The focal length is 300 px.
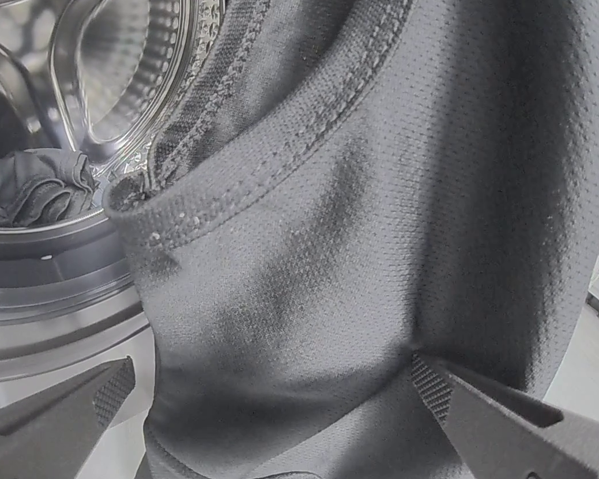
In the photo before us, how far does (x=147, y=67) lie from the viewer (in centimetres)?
39.8

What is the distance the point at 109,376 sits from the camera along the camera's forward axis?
0.08m

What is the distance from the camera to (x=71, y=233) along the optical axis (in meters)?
0.21

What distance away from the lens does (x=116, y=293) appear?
21.9cm

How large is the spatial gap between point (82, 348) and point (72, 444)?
0.675 ft

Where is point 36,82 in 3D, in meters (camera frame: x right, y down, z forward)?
(-0.331, -0.195, 0.259)

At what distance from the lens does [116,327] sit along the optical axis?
0.786 feet

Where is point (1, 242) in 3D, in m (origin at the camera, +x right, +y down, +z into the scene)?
(-0.233, 0.008, 0.168)

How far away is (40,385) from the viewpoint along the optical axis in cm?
19.0

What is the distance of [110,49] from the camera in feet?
1.06

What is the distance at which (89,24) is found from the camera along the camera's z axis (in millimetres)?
271

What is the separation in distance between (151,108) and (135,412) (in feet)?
1.58

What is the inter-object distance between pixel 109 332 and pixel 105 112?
0.35 m

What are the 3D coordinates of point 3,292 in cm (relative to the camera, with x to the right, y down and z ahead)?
(-19.3, 4.1, 14.1)

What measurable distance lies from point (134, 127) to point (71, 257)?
1.071 ft

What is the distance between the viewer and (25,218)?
0.21 meters

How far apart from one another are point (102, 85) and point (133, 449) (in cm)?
54.3

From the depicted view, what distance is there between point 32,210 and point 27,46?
0.713 ft
